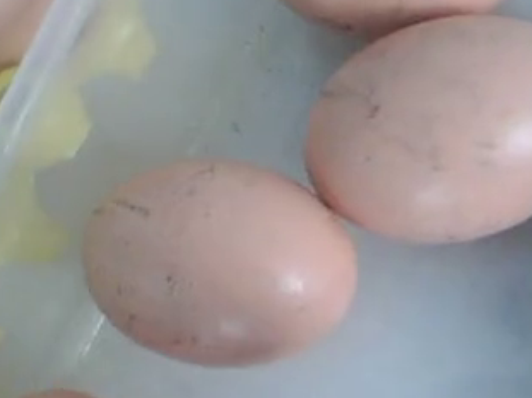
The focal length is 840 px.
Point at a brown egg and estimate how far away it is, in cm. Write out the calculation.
Position in the image: (221, 265)
Endpoints: (84, 263), (354, 263)
Apparent size = 354 - 84 = 270 px
Physical size ≈ 5.4 cm
Depth = focal length * physical size / apparent size = 840 * 5.4 / 270 = 16.8 cm
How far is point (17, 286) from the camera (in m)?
0.193
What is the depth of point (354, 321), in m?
0.195
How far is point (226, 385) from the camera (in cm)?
20.0
